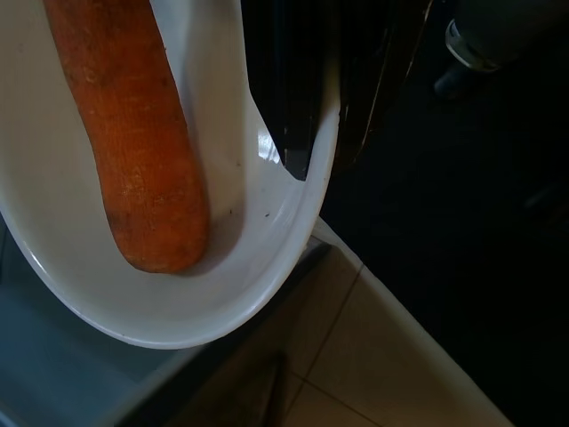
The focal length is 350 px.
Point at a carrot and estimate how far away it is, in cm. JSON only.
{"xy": [133, 143], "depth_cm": 11.3}
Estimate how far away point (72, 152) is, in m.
0.152
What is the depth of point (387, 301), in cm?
74.2
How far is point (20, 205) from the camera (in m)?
0.133
